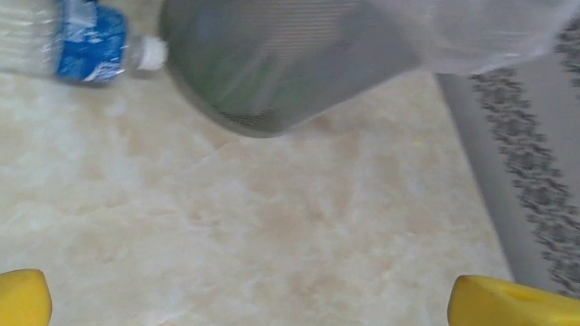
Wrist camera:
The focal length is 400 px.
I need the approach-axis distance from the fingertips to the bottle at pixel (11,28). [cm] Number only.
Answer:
24.0
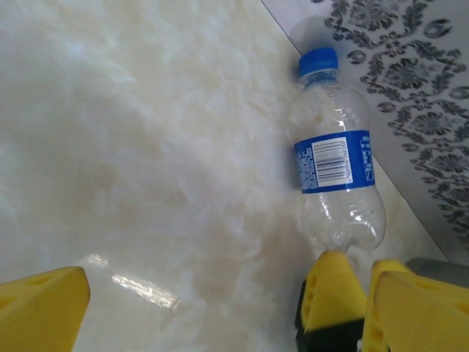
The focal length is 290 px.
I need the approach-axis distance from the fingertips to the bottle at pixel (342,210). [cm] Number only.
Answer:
12.0
